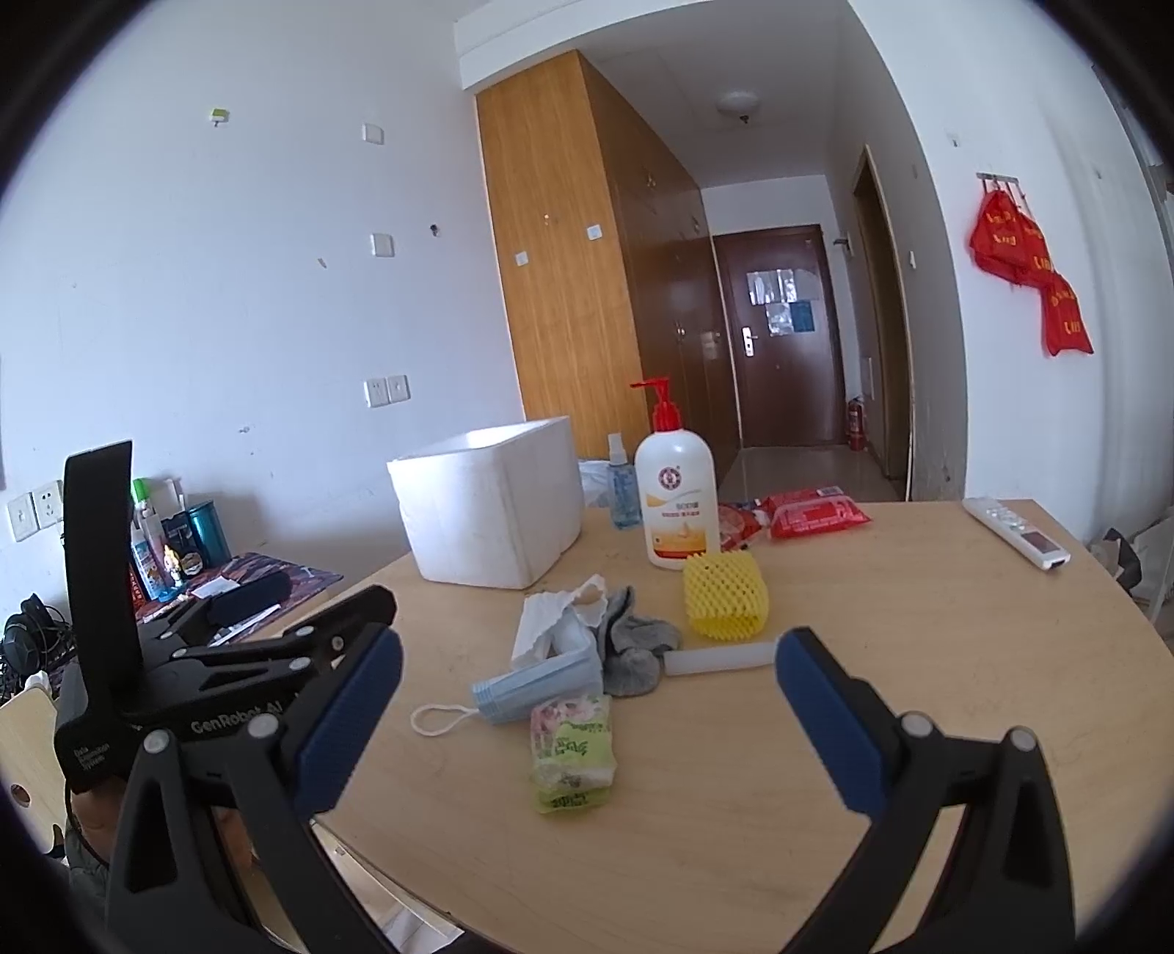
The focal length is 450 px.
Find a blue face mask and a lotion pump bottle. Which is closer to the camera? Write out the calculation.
Blue face mask: pixel (507, 697), depth ≈ 27.1 cm
Lotion pump bottle: pixel (674, 461), depth ≈ 42.8 cm
Depths: 27.1 < 42.8
Closer to the camera: blue face mask
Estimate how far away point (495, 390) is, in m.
1.844
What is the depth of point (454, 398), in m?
1.629
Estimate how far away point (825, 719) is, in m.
0.076
